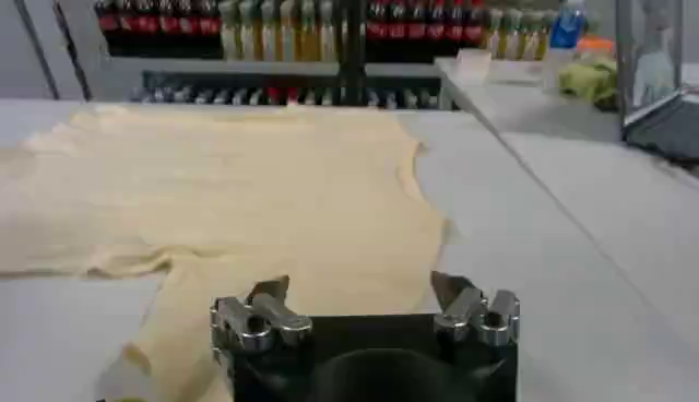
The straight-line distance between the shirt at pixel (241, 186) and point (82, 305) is 18.8 centimeters.
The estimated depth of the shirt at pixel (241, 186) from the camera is 40.7 centimeters.
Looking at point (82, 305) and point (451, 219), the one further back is point (451, 219).
